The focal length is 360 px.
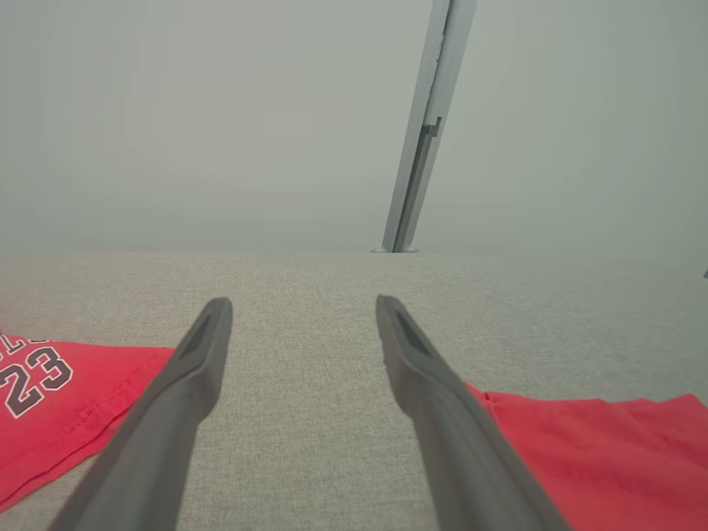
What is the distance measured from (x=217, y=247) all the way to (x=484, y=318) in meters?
0.51

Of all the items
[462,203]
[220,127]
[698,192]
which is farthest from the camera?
[698,192]

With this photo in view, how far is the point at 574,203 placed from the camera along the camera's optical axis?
85.0 centimetres

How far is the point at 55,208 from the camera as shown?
555mm

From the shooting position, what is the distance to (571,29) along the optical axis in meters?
0.66

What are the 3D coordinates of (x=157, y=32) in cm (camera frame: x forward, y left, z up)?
(48.8, 28.4, 34.1)

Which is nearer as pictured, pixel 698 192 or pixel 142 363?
pixel 142 363

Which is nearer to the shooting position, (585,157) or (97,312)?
(97,312)

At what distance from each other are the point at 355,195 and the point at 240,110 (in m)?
0.26

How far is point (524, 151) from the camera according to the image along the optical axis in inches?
29.93

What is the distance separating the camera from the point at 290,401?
0.728 ft

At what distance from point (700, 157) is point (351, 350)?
101.0cm

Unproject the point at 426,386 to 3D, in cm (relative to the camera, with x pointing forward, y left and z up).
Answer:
(7.8, -1.5, -2.5)

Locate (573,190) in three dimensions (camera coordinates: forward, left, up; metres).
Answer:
(0.831, -0.465, 0.160)

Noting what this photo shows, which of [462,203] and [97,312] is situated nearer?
[97,312]

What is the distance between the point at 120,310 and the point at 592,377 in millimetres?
364

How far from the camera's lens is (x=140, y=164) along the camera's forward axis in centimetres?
56.8

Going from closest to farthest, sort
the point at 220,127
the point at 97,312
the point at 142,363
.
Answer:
the point at 142,363 < the point at 97,312 < the point at 220,127

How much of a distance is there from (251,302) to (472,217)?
0.62 m

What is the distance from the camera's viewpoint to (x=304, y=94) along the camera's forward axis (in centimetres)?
59.5

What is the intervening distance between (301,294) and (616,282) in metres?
0.40

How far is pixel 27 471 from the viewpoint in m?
0.15

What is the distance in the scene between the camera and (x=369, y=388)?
0.24 meters
